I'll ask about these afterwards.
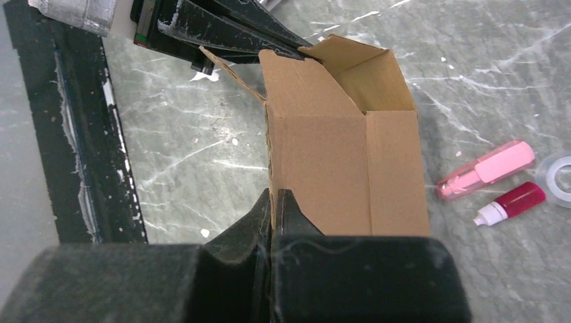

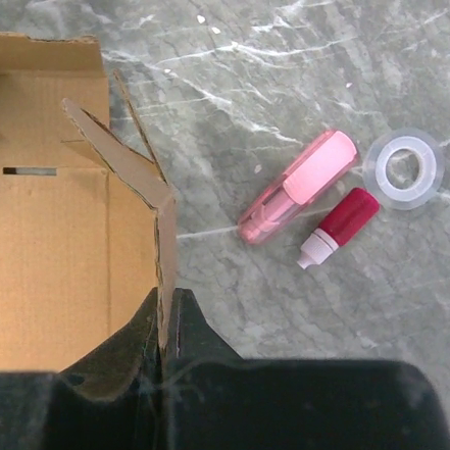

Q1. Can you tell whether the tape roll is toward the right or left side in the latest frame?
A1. right

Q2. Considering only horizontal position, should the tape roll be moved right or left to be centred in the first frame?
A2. left

